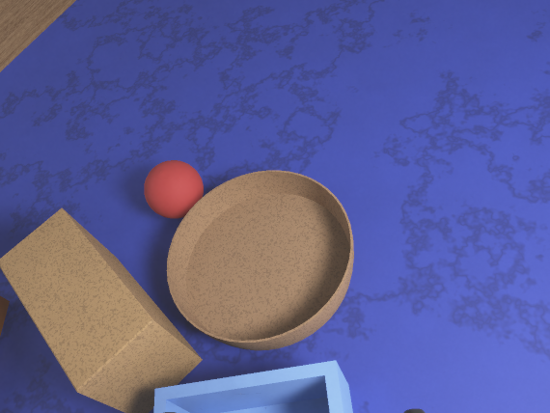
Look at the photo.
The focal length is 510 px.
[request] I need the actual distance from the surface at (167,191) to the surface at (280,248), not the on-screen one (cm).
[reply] 8.7
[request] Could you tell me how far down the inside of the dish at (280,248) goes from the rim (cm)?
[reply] 2.3
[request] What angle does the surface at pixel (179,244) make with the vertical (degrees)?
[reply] 5
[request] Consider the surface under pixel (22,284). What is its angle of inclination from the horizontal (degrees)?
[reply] 0
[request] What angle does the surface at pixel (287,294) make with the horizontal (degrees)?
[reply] 0
